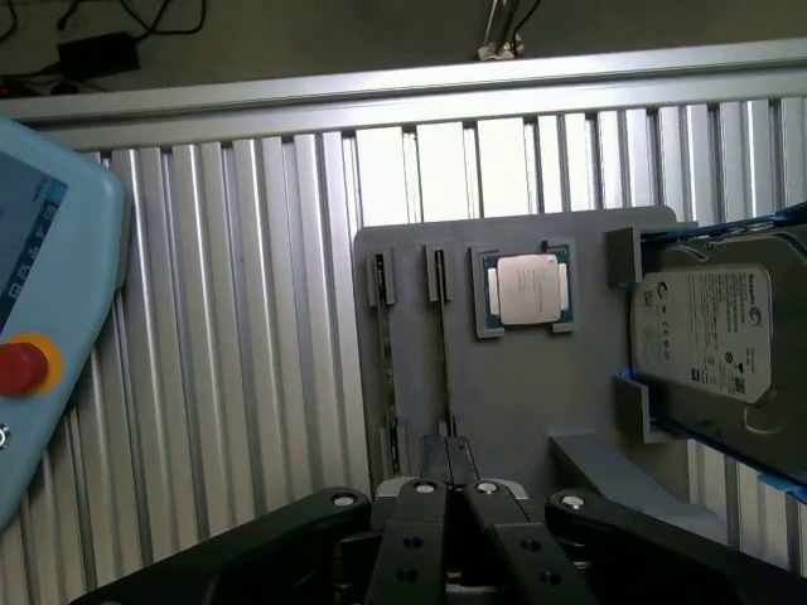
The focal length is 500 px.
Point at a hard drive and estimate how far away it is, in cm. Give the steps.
Location: (719, 305)
Edges: (719, 230), (719, 448)
Size in the image = 448 − 230 = 218 px
Real size ≈ 10.4 cm
Depth = focal length × real size ÷ size in the image = 500 × 10.4 ÷ 218 = 23.9 cm
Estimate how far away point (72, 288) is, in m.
0.291
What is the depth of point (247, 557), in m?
0.084
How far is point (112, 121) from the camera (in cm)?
33.1
